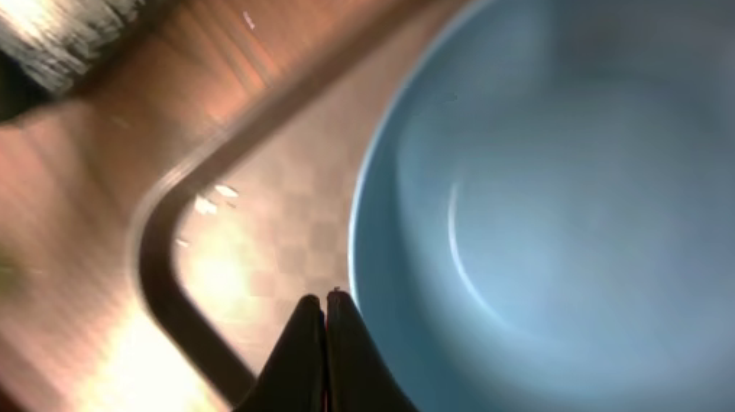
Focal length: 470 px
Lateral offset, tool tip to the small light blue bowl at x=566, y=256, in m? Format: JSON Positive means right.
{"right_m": 0.107}
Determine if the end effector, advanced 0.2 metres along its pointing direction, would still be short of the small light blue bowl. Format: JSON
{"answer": false}
